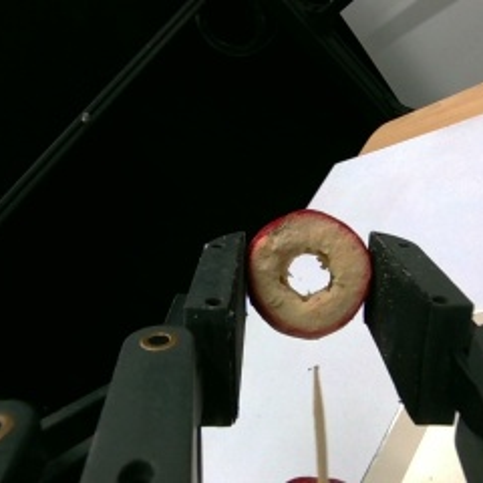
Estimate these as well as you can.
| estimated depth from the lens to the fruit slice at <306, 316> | 0.08m. |
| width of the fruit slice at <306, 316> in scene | 0.02m. |
